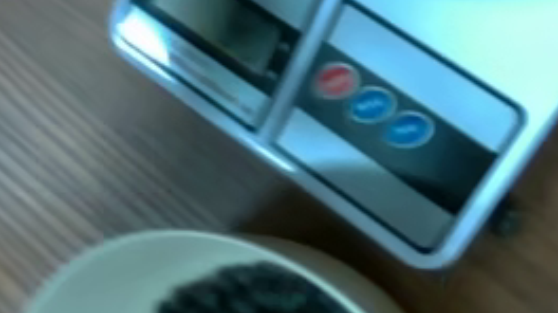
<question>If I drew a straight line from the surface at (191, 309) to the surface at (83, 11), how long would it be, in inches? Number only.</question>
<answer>5.1</answer>
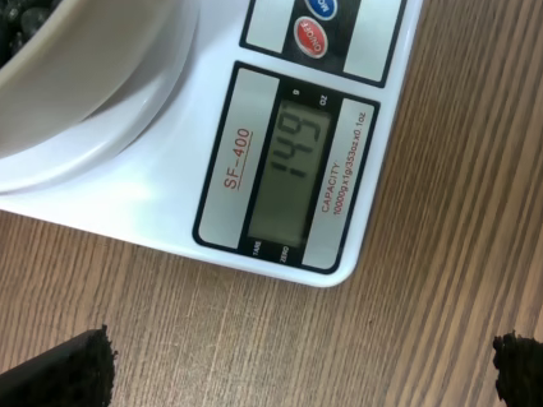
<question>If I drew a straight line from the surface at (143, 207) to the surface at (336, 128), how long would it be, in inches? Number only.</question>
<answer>3.0</answer>
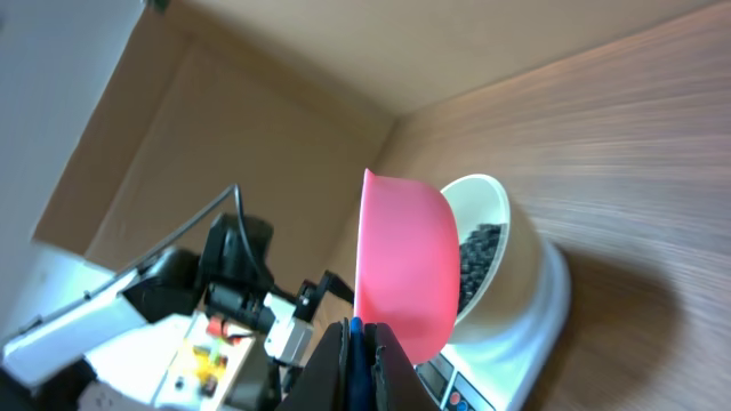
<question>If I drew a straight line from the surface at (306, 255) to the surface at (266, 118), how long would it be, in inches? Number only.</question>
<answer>16.3</answer>
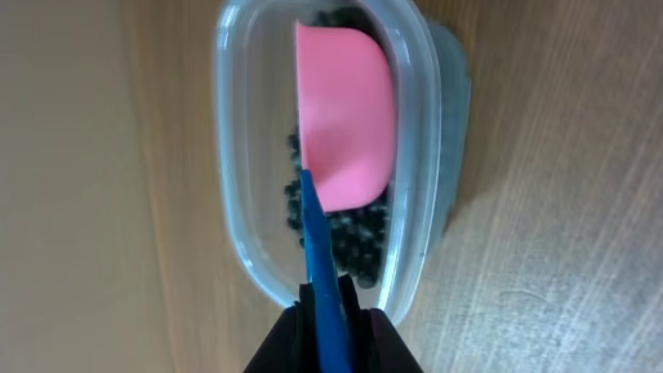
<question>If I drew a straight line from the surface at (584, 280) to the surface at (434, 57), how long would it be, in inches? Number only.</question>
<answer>4.9</answer>
